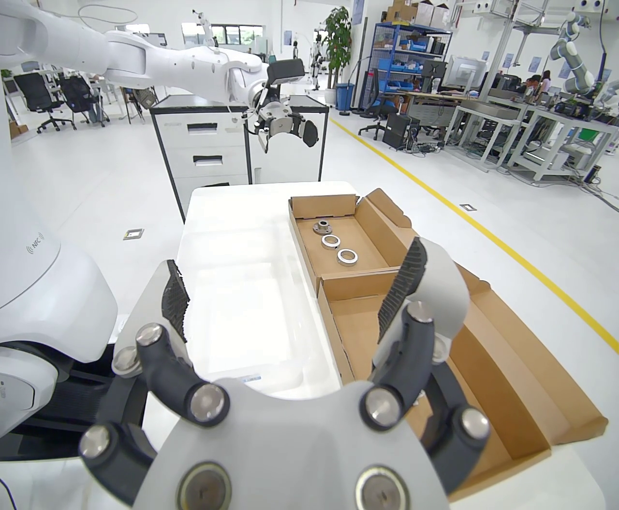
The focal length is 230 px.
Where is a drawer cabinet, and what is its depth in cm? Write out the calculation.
Position in the image: (209, 145)
Endpoints: (164, 160), (243, 136)
Apparent span = √((243 − 164)² + (160 − 136)²) = 83 px
Actual span ≈ 36.5 cm
Depth = focal length × actual span / apparent span = 230 × 36.5 / 83 = 101.1 cm
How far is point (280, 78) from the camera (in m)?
0.439
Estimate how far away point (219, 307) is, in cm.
45.6
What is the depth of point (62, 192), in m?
2.057
